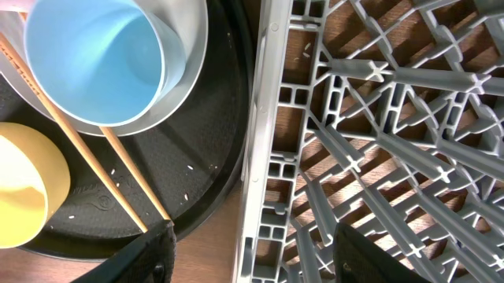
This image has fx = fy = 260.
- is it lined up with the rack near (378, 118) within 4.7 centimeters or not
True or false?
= false
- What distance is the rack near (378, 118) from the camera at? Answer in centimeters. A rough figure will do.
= 22
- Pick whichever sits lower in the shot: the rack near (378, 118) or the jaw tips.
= the jaw tips
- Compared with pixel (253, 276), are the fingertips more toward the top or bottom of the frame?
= top
